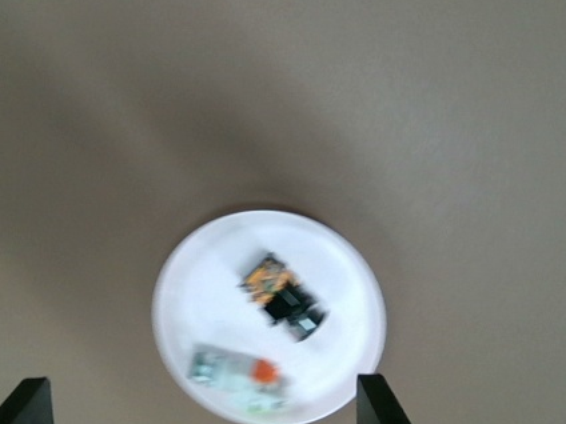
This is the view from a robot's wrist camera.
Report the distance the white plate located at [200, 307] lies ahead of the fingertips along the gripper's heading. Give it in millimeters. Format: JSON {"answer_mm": 270}
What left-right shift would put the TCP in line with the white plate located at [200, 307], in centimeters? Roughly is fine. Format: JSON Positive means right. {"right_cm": -2}
